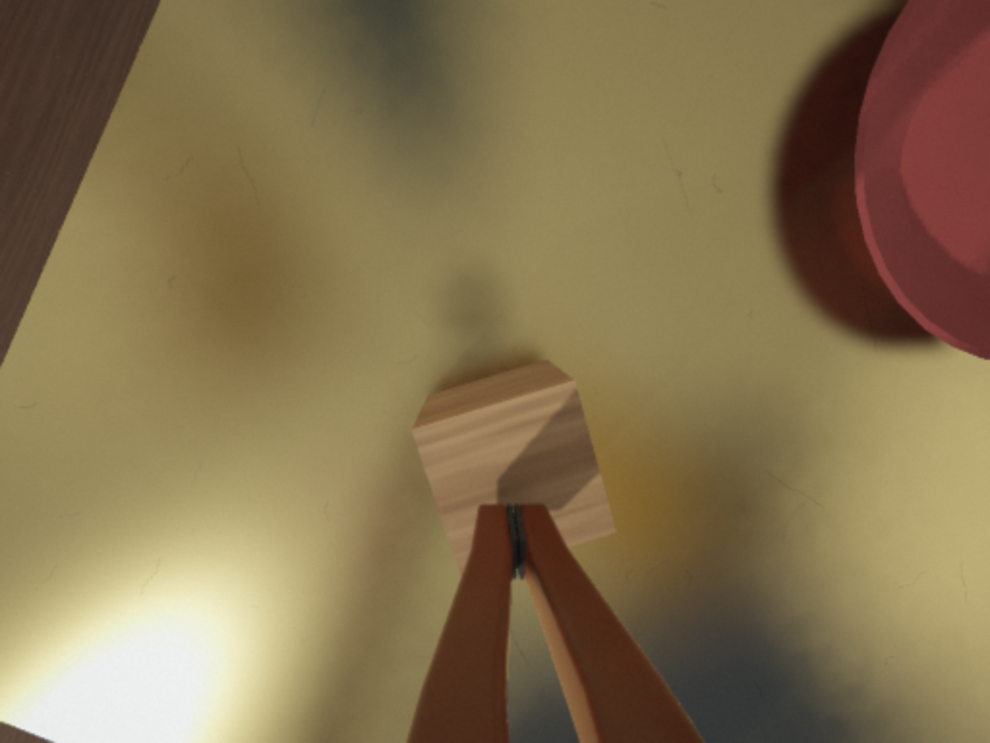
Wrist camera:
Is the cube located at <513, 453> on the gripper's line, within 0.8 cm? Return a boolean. False
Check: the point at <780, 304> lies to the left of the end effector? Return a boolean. False
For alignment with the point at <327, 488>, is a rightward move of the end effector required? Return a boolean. False
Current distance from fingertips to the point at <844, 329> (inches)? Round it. The gap from the gripper tips to the point at <844, 329> is around 6 in.
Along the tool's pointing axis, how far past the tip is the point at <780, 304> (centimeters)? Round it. The approach depth from the fingertips to the point at <780, 304> is about 6 cm.
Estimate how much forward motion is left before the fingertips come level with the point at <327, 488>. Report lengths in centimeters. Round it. Looking down the gripper's axis, the fingertips are behind the point at <327, 488> by 5 cm.
